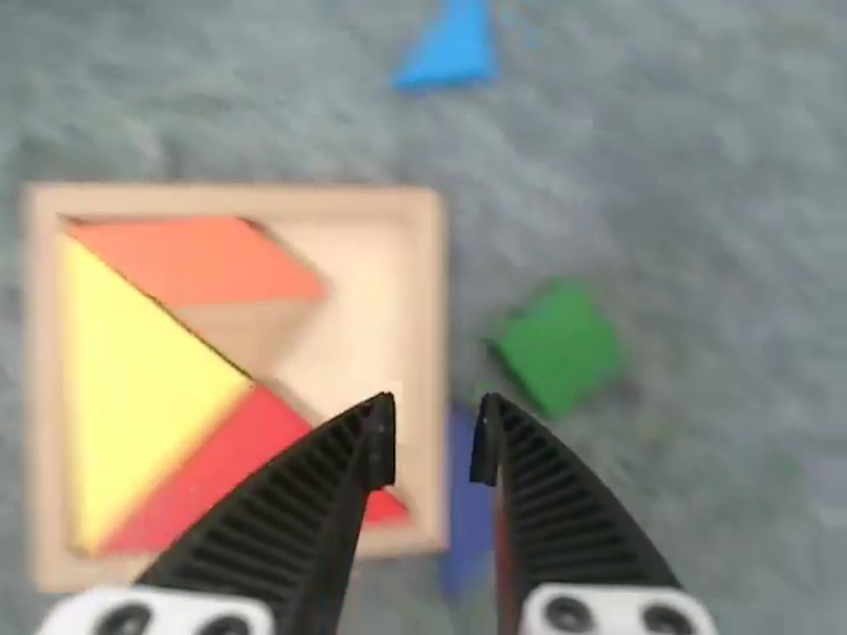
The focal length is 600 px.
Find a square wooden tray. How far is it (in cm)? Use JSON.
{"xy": [237, 200], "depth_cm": 19.6}
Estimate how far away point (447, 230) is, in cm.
21.5
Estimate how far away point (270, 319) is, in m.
0.20
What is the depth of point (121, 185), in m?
0.19
